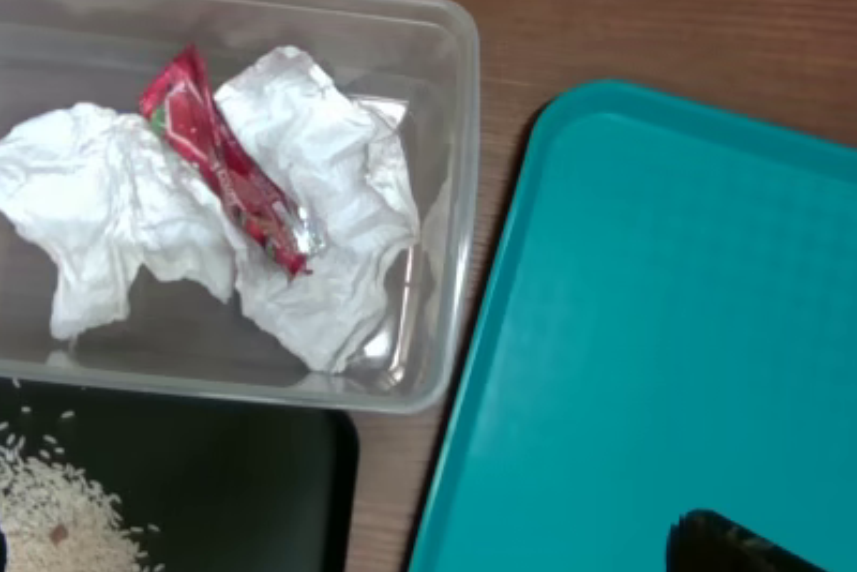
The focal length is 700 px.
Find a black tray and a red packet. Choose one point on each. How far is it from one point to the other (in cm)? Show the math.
Black tray: pixel (230, 472), depth: about 39.2 cm
Red packet: pixel (181, 114), depth: about 36.4 cm
Offset across the image: about 19.6 cm
Depth offset = 39.2 - 36.4 = 2.8 cm
Distance = sqrt(offset across the image^2 + depth offset^2) = sqrt(19.6^2 + 2.8^2) = 19.8 cm
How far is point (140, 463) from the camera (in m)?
0.391
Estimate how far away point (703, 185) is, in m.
0.412
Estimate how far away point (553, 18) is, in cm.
42.1
